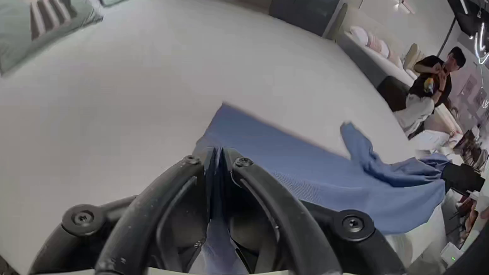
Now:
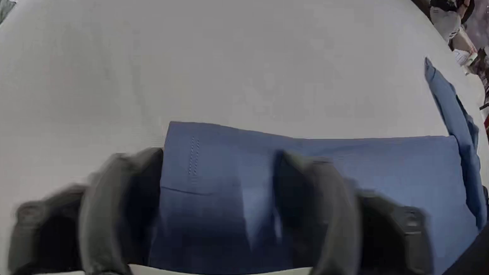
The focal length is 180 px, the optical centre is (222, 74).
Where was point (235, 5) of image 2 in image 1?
[243, 79]
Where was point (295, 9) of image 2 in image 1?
[269, 86]
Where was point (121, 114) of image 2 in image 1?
[200, 103]
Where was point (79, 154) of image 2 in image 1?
[181, 110]
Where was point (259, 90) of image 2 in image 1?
[245, 109]
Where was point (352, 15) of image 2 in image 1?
[301, 93]
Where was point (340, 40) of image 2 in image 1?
[285, 102]
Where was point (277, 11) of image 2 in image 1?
[260, 85]
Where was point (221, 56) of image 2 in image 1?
[235, 96]
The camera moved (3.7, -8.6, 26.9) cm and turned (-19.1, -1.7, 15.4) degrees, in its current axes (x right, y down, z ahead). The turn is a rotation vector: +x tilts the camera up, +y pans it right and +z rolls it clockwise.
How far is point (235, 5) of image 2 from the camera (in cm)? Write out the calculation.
In image 1: (243, 79)
Lens distortion: small
Corrected for the turn = (243, 79) rotated by (19.1, 1.7, -15.4) degrees = (242, 11)
Shift in x = 242 - 235 = 7 px, too small to triangulate
Estimated depth ≈ 20.3 cm
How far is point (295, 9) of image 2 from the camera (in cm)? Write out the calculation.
In image 1: (269, 86)
Lens distortion: too large to triangulate
Estimated depth ≈ 21.2 cm
